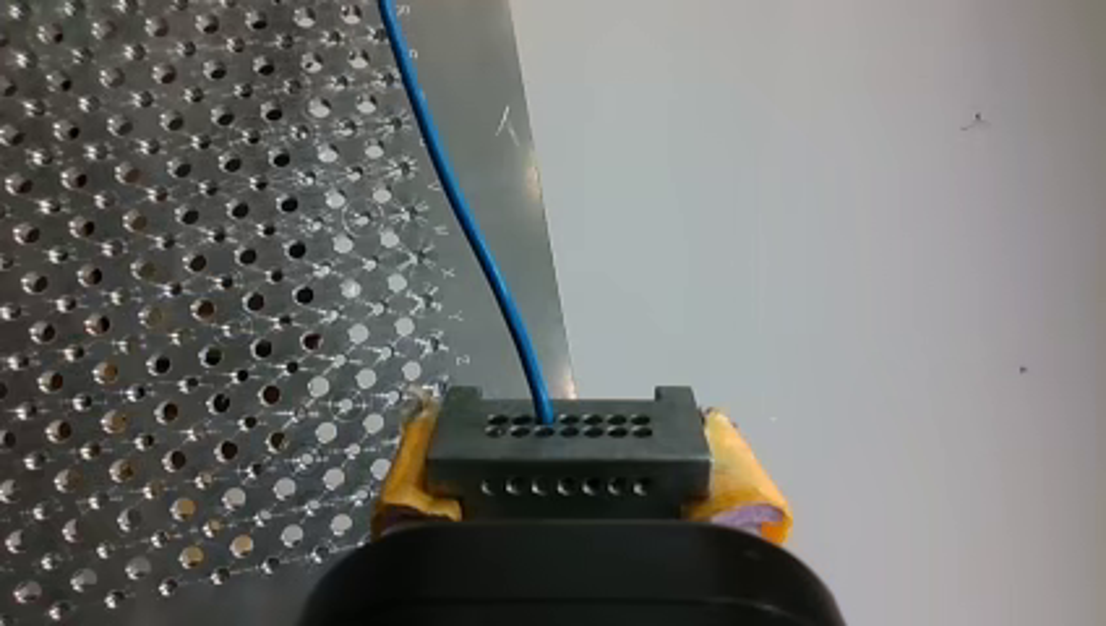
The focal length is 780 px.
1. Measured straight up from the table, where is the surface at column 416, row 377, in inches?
It's 0.8 in up.
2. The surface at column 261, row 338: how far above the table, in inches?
Its height is 0.7 in.
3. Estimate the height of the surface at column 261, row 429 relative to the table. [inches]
Its height is 0.8 in.
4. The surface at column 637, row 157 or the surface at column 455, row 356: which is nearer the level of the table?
It's the surface at column 637, row 157.
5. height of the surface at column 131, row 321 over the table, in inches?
It's 0.7 in up.
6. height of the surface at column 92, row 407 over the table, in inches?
It's 0.7 in up.
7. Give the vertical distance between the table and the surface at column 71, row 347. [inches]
It's 0.7 in up.
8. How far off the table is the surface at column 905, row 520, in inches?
It's 0.0 in up.
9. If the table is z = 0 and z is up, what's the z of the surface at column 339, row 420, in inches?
It's 0.8 in up.
